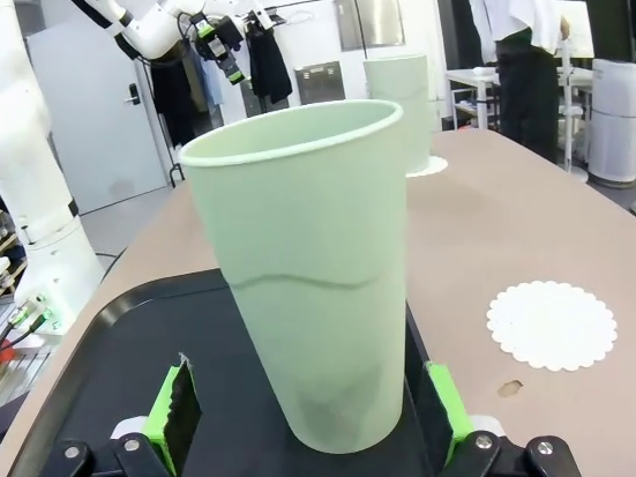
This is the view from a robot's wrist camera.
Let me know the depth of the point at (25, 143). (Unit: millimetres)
475 mm

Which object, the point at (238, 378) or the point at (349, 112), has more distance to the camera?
the point at (238, 378)

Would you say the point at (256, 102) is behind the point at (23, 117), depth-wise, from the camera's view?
yes

